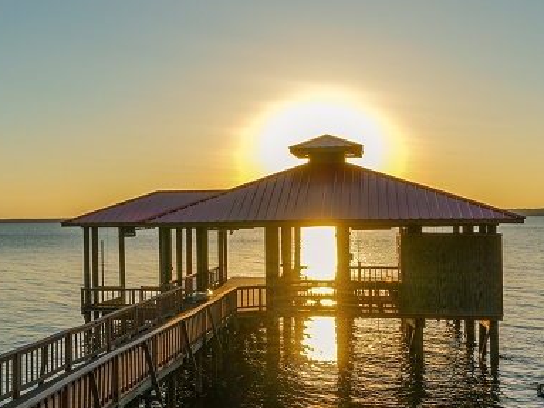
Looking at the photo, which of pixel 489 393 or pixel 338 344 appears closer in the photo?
pixel 489 393

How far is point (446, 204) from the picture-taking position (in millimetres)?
28132

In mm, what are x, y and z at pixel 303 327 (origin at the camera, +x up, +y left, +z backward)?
(-6323, -1574, -43283)

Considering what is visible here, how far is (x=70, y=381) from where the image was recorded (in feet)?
44.2

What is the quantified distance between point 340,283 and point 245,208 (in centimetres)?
417

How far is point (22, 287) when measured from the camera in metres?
74.6

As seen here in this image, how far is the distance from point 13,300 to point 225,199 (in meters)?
37.7

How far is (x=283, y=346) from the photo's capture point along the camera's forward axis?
3601 cm

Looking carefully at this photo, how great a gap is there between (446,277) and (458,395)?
12.1ft

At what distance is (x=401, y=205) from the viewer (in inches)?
1103

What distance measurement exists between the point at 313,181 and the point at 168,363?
1126cm

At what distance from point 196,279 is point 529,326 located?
2024cm

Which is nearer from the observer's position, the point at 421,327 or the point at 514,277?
the point at 421,327

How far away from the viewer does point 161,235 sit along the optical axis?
107 ft

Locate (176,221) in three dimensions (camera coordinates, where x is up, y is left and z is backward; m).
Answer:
(-0.59, 3.25, -28.78)

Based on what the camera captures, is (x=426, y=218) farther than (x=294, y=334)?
No

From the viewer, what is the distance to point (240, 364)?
31.3 m

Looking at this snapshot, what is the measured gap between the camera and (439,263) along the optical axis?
2742 centimetres

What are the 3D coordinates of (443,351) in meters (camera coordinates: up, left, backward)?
(-6.08, -7.00, -35.26)

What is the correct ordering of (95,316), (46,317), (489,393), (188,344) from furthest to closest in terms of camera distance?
(46,317)
(95,316)
(489,393)
(188,344)

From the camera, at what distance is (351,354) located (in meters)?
33.9

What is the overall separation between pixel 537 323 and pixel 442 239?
2173 cm

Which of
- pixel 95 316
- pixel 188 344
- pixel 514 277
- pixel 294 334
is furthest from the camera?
pixel 514 277
